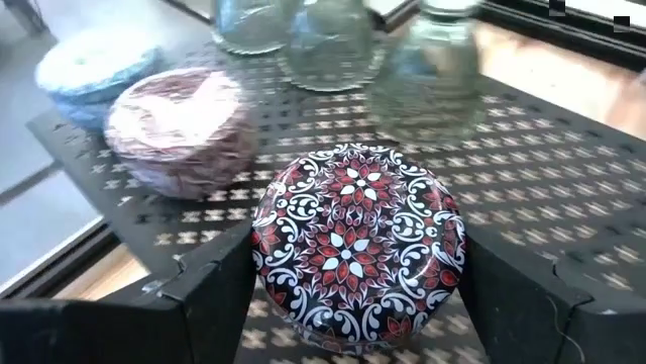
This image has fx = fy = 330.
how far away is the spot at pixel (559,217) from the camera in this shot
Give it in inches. 5.7 inches
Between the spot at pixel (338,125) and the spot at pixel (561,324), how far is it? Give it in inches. 5.6 inches
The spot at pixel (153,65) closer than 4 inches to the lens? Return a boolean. false
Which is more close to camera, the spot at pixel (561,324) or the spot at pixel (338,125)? the spot at pixel (561,324)
